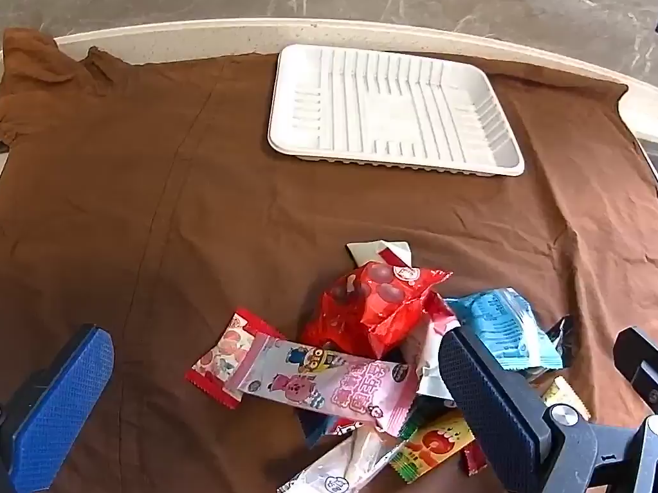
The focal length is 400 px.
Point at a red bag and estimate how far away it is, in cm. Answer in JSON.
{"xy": [374, 306], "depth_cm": 22.1}
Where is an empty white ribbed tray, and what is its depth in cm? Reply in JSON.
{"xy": [390, 110], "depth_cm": 45.4}
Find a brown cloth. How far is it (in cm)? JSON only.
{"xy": [133, 216], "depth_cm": 36.2}
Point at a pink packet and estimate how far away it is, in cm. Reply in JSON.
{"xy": [326, 380], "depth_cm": 23.2}
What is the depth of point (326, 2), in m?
0.455
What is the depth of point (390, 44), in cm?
48.3
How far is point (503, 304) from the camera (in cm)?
27.1
